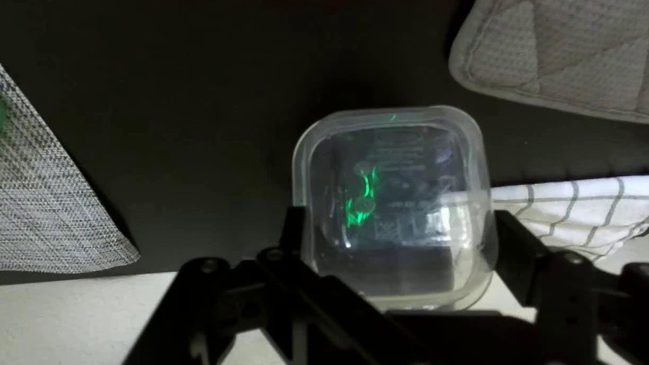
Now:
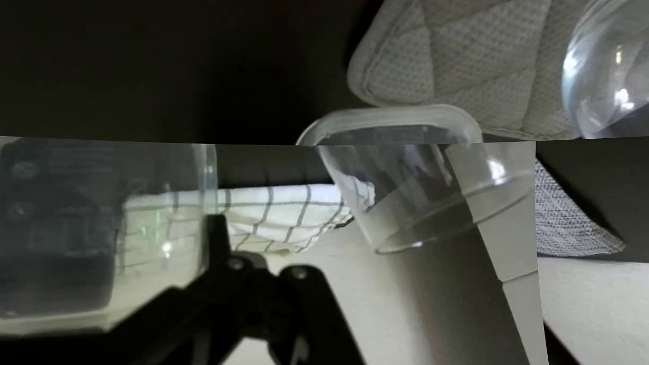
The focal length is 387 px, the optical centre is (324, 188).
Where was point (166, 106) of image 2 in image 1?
[283, 105]
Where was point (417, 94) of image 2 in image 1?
[519, 75]
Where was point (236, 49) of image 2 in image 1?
[347, 43]
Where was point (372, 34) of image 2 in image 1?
[475, 13]
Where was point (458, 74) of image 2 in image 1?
[563, 48]
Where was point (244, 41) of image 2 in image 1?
[355, 35]
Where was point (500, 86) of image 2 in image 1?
[610, 59]
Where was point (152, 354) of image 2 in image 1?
on the gripper
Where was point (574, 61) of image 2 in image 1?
out of view
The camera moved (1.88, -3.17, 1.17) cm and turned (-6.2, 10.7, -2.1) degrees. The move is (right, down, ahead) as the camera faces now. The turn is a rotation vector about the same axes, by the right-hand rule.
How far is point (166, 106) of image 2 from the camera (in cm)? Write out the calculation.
In image 1: (283, 105)
Lens distortion: small
Without the rotation = (283, 105) rotated by (6.2, -10.7, 2.1) degrees = (209, 53)
Shift in y = 53 - 106 = -53 px
Pixels from centre = 53 - 188 = -135 px
Depth = (focal length × move down - pixels from centre × move ahead) / shift = (387 × (-3.17) - (-135) × 1.17) / (-53) = (-1226.79 - (-157.95)) / (-53) = -1068.84 / (-53) = 20.2 cm
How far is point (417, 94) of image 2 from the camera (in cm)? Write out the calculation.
In image 1: (519, 75)
Lens distortion: small
Without the rotation = (519, 75) rotated by (6.2, -10.7, 2.1) degrees = (445, 44)
Shift in y = 44 - 94 = -50 px
Pixels from centre = 44 - 188 = -144 px
Depth = (focal length × move down - pixels from centre × move ahead) / shift = (387 × (-3.17) - (-144) × 1.17) / (-50) = (-1226.79 - (-168.48)) / (-50) = -1058.31 / (-50) = 21.2 cm
